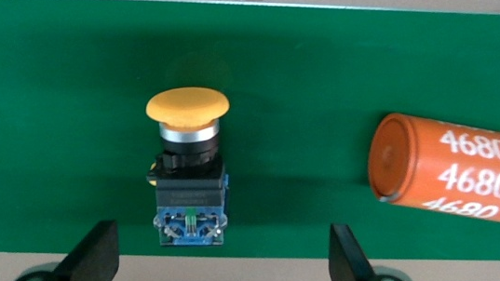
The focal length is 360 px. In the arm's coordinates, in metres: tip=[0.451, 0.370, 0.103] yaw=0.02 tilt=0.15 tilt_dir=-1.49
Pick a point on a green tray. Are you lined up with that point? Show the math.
Green tray: pixel (55, 76)
Going straight down, the gripper lands at: (228, 217)
Error right in the picture ≈ -0.088 m
Error up in the picture ≈ 0.066 m
Picture right, in the arm's axes = (cos(yaw), sin(yaw)) = (cos(0.02), sin(0.02)) = (1.000, 0.020)
Picture up, in the arm's axes = (-sin(yaw), cos(yaw)) = (-0.020, 1.000)
Move = error right * picture right + error up * picture up = -0.088 * (1.000, 0.020) + 0.066 * (-0.020, 1.000) = (-0.089, 0.064) m
Target = tip + move = (0.451, 0.370) + (-0.089, 0.064) = (0.362, 0.434) m
Distance to move = sqrt((-0.089)^2 + 0.064^2) = 0.110 m
Lined up (within 0.02 m)? 0.110 >= 0.02, so no
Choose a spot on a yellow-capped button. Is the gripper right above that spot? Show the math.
Yellow-capped button: pixel (185, 108)
Going straight down, the gripper lands at: (228, 217)
Error right in the picture ≈ -0.019 m
Error up in the picture ≈ 0.053 m
Picture right, in the arm's axes = (cos(yaw), sin(yaw)) = (cos(0.02), sin(0.02)) = (1.000, 0.020)
Picture up, in the arm's axes = (-sin(yaw), cos(yaw)) = (-0.020, 1.000)
Move = error right * picture right + error up * picture up = -0.019 * (1.000, 0.020) + 0.053 * (-0.020, 1.000) = (-0.020, 0.053) m
Target = tip + move = (0.451, 0.370) + (-0.020, 0.053) = (0.431, 0.423) m
Distance to move = sqrt((-0.020)^2 + 0.053^2) = 0.057 m
Lined up (within 0.02 m)? 0.057 >= 0.02, so no
